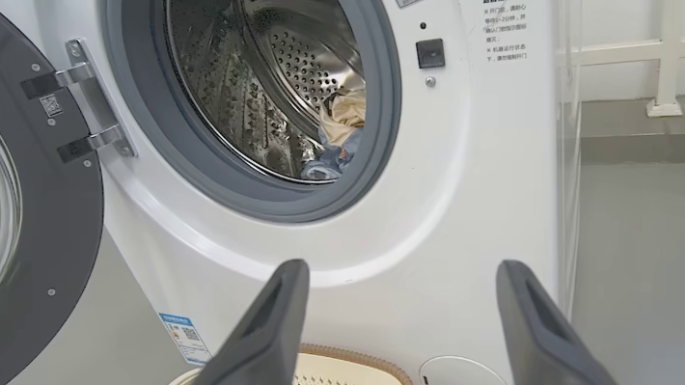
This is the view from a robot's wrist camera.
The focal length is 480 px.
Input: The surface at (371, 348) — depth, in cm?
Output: 55.4 centimetres.
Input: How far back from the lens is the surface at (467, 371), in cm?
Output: Looks like 50.6 centimetres.
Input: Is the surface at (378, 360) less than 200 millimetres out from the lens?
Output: Nope
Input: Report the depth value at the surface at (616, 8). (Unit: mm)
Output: Around 953 millimetres.
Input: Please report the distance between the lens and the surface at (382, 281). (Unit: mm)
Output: About 488 millimetres.
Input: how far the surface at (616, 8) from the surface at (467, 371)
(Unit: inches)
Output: Close to 33.9 inches.
